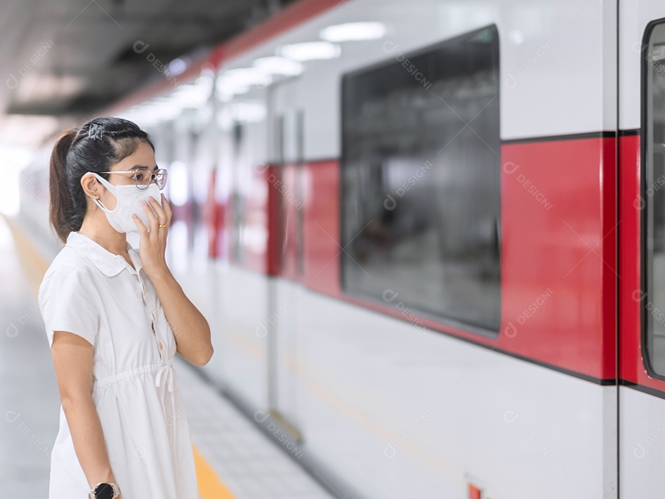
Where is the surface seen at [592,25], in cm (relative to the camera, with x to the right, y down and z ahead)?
(75, -65, 223)

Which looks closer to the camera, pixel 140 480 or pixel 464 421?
pixel 140 480

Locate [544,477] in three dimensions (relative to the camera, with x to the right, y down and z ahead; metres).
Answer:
(0.67, 0.72, 2.44)

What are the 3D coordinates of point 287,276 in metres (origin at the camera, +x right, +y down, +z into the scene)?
(-0.28, 0.17, 4.91)

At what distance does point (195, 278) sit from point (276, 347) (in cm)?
254

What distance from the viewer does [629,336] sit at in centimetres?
219

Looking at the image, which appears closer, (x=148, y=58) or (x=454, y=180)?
(x=454, y=180)

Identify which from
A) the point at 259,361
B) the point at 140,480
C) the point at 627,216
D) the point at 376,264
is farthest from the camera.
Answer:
the point at 259,361

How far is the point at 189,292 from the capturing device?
25.1ft

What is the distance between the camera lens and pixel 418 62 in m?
3.22

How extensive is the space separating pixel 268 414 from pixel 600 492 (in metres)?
3.20

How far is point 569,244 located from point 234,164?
3975 millimetres

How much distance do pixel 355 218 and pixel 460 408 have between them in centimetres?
127

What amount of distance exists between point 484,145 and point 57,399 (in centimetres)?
502

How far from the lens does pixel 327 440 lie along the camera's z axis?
4212 mm

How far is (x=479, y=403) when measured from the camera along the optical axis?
2.79 m

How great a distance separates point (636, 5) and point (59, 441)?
1.90 m

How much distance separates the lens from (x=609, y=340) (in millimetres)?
2224

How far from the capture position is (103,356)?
183cm

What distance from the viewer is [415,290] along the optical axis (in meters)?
3.32

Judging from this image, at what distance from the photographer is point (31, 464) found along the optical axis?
16.3 ft

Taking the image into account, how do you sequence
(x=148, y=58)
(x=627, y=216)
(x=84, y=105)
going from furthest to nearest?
1. (x=84, y=105)
2. (x=148, y=58)
3. (x=627, y=216)

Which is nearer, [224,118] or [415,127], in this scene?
[415,127]
